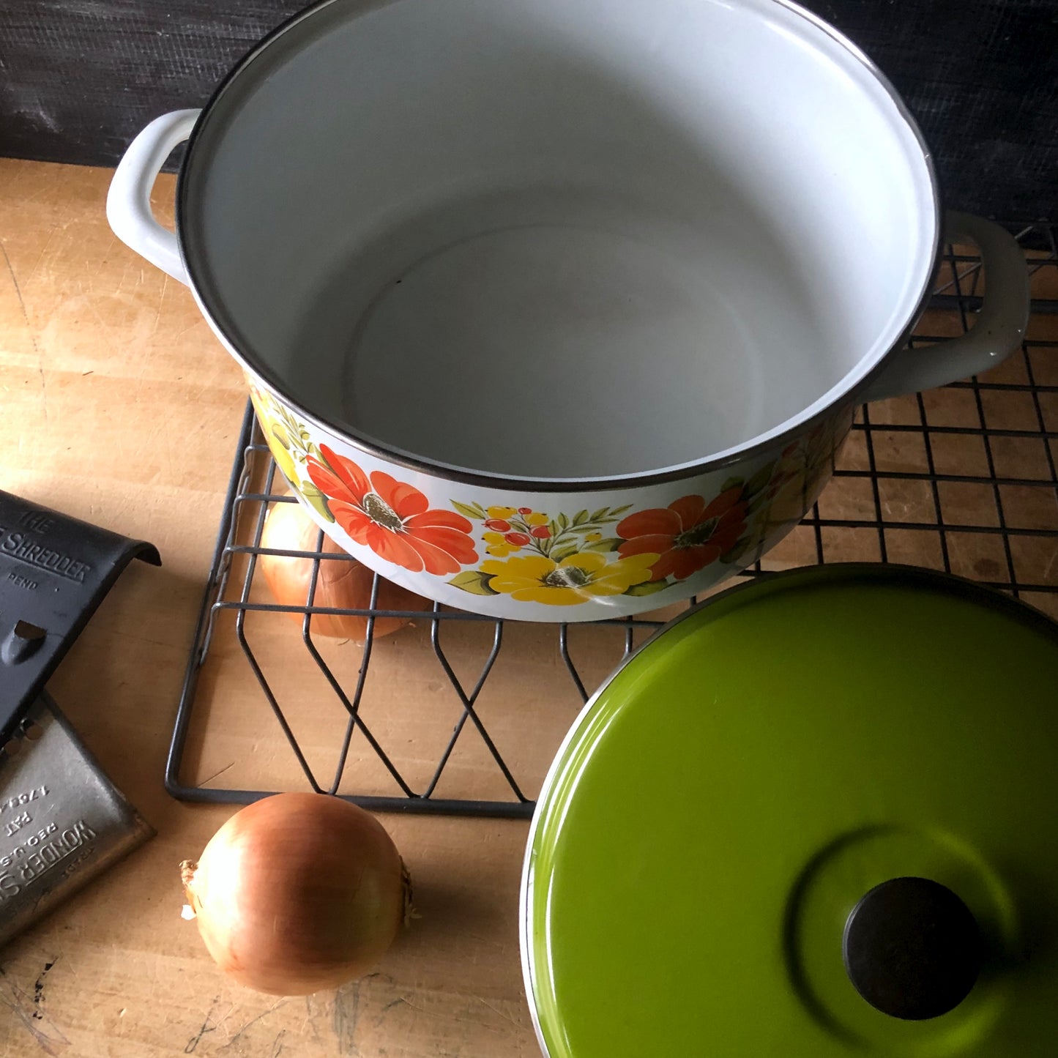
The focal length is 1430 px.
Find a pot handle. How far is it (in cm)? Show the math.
Position in the image: (986, 326)
Opposite edges: (898, 396), (1015, 244)
Apparent size = sqrt((1015 - 898)^2 + (396 - 244)^2) = 192 px
Physical size: about 6.5 cm
Depth = focal length * physical size / apparent size = 1430 * 6.5 / 192 = 48.4 cm
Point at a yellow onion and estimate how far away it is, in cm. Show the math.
Position in the image: (297, 893)
Opposite edges: (192, 908), (408, 878)
Apparent size = sqrt((408 - 192)^2 + (908 - 878)^2) = 218 px
Physical size: about 8.3 cm
Depth = focal length * physical size / apparent size = 1430 * 8.3 / 218 = 54.4 cm
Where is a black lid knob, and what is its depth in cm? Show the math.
Position in the image: (912, 948)
Opposite edges: (881, 884), (943, 1012)
Apparent size = sqrt((943 - 881)^2 + (1012 - 884)^2) = 142 px
Physical size: about 4.3 cm
Depth = focal length * physical size / apparent size = 1430 * 4.3 / 142 = 43.3 cm
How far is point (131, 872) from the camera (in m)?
0.600
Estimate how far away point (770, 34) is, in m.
0.562
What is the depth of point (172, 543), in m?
0.678
